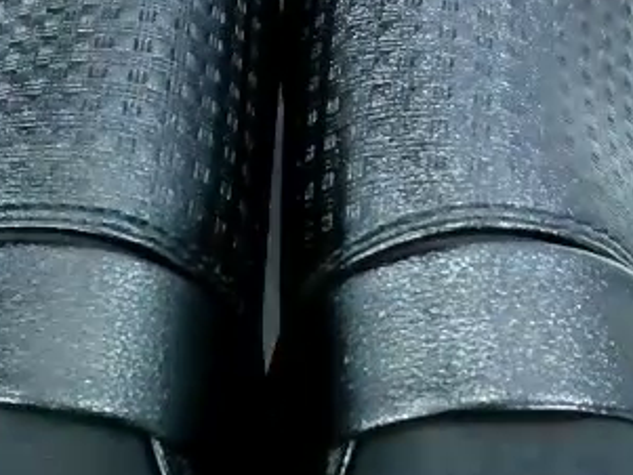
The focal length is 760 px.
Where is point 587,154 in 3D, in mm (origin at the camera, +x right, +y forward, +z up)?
(40, 108, 13)

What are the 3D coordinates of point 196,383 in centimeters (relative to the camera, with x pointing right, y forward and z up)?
(-1.6, 9.8, -1.9)

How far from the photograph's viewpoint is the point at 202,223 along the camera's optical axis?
0.353ft

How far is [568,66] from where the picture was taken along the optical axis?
112 mm

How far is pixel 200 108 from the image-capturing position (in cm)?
11.2

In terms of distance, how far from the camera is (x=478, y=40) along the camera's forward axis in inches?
4.36

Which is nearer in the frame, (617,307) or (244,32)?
(617,307)

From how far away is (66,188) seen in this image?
0.328 feet

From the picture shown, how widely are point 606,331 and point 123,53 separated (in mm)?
77

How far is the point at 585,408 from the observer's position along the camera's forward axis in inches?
3.46

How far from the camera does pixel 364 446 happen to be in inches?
3.64

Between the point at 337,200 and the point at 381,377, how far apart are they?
2.9 centimetres

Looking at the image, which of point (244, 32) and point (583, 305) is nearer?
point (583, 305)

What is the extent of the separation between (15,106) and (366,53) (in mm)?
53

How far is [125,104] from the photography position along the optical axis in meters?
0.106

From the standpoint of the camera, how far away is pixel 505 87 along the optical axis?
10.9 cm

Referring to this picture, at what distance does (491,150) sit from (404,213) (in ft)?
0.051

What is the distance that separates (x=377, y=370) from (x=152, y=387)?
29mm

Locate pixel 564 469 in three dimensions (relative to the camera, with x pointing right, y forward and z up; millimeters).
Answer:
(30, 85, -27)

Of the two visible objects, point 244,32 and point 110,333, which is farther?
point 244,32

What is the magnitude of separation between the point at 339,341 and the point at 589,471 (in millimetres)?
37
